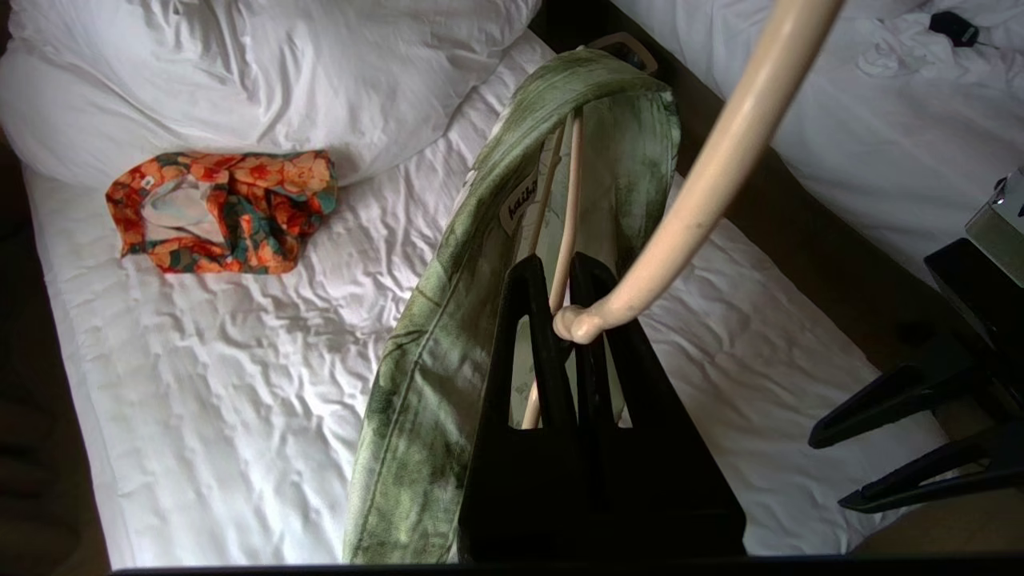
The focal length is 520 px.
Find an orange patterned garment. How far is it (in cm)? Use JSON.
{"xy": [220, 210], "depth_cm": 92.9}
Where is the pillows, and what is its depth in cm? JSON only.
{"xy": [265, 71], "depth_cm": 93.6}
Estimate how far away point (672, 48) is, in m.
1.547
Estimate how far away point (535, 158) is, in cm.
16.9
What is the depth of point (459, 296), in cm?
15.7
